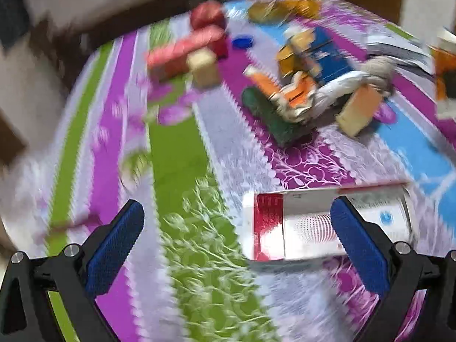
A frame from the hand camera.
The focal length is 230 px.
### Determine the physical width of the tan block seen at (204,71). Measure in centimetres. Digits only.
3.8

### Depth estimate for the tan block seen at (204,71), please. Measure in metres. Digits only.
0.290

